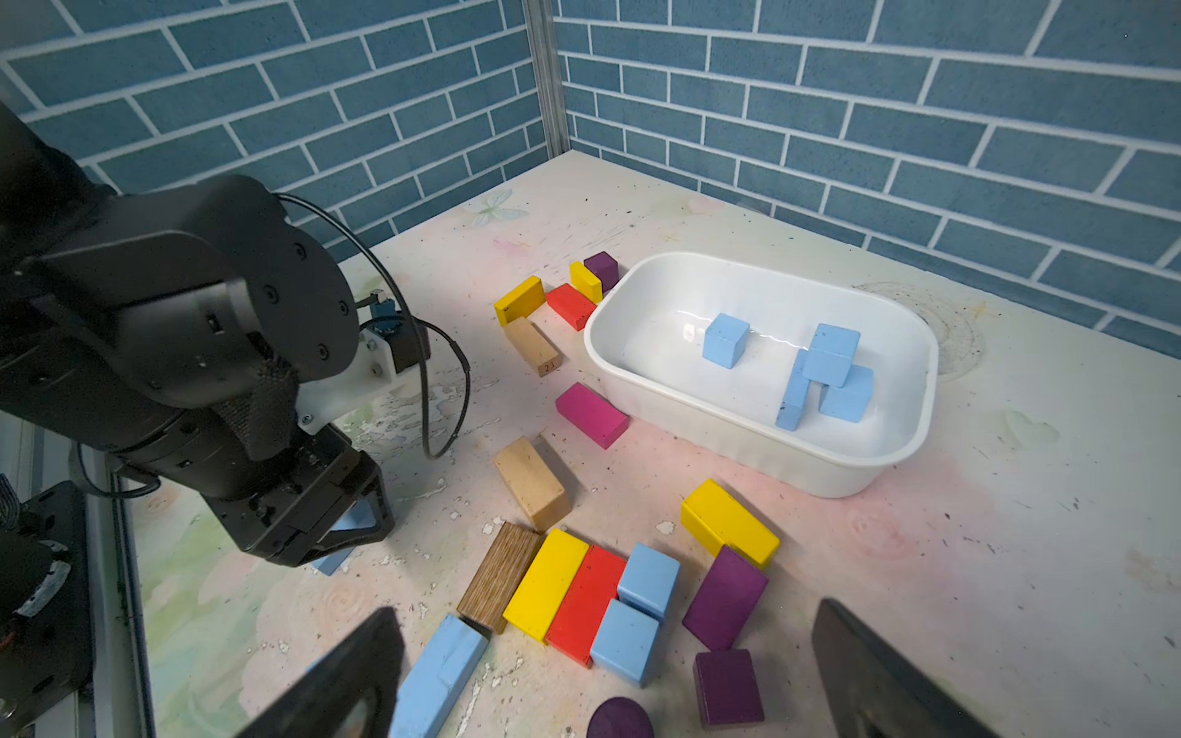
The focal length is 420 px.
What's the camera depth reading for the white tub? 41 cm.
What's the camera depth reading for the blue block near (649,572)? 25 cm.
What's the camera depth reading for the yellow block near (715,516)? 27 cm.
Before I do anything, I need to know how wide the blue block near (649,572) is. 3 cm.
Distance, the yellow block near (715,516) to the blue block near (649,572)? 6 cm.
